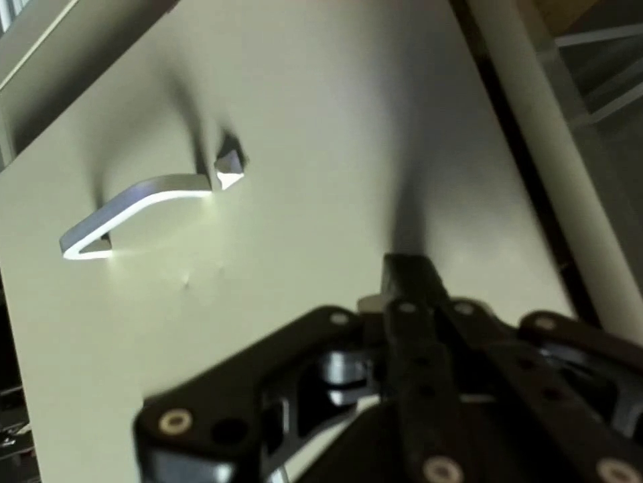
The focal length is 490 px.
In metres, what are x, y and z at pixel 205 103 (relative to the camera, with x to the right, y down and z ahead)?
(-0.057, -0.068, 0.243)

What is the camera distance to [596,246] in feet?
0.548

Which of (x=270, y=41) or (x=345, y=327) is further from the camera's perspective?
(x=270, y=41)

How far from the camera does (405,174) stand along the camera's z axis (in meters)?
0.188

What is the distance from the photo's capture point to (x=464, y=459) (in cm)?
7.1

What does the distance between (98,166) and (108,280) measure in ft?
0.227

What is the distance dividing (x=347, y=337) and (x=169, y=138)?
0.605 feet

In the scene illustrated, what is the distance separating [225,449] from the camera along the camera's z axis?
8.7cm

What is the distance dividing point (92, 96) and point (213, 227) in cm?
13.0

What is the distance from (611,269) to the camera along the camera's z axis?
0.541 feet

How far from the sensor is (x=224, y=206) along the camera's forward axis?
0.781 ft

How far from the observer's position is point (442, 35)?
0.595 feet

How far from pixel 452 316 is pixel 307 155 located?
0.109 meters

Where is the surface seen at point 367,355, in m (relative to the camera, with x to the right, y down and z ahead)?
(0.011, 0.028, 0.122)

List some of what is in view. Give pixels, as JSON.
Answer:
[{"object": "silver bow handle", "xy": [127, 202]}]

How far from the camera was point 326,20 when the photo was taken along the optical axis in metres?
0.204

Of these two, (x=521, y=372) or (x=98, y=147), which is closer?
(x=521, y=372)

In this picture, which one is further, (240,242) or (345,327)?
(240,242)
